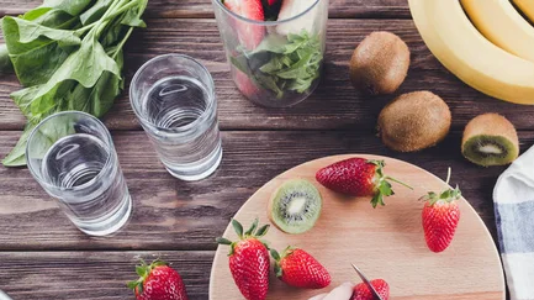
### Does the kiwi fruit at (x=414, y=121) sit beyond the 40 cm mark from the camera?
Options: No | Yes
Yes

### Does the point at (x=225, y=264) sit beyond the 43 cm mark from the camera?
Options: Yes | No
Yes

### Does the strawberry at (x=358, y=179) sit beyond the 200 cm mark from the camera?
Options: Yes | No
No

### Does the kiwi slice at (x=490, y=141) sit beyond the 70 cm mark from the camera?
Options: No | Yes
Yes

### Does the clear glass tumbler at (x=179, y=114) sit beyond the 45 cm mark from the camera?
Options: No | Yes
Yes

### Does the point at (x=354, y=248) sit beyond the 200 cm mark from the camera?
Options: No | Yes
No

